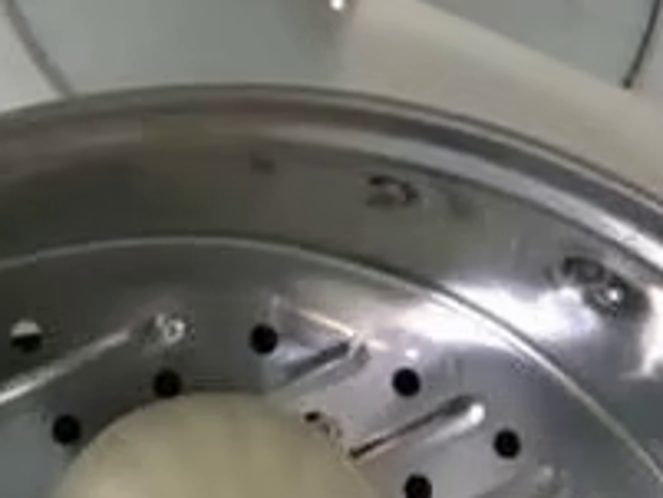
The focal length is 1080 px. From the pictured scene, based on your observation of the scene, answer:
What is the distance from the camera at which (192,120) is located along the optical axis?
18.6 cm

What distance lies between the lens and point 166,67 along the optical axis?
0.416 m

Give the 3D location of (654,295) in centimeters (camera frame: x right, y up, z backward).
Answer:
(5.9, -0.9, -21.3)

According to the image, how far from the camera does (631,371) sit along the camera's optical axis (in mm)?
242

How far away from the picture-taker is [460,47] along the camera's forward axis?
0.227 metres

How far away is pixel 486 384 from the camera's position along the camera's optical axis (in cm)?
25.9

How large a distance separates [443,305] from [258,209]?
0.179 feet

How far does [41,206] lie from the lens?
0.226 m

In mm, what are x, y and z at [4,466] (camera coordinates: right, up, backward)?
(-72, -48, -228)

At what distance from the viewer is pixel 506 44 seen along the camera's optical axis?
230 mm

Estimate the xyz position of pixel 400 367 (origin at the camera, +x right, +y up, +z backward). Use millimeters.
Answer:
(15, -28, -257)

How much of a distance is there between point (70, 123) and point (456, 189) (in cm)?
7.2

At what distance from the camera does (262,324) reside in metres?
0.252

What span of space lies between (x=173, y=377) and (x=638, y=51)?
303 mm

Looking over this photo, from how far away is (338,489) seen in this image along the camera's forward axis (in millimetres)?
211

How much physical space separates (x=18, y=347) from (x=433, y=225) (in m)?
0.094
